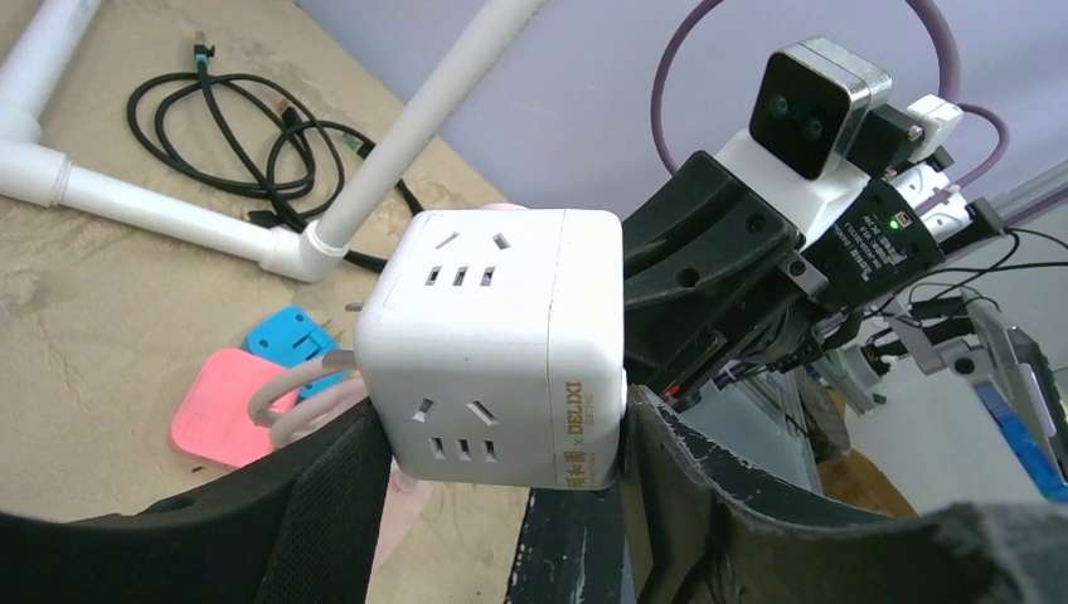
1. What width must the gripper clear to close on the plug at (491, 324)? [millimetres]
54 millimetres or so.
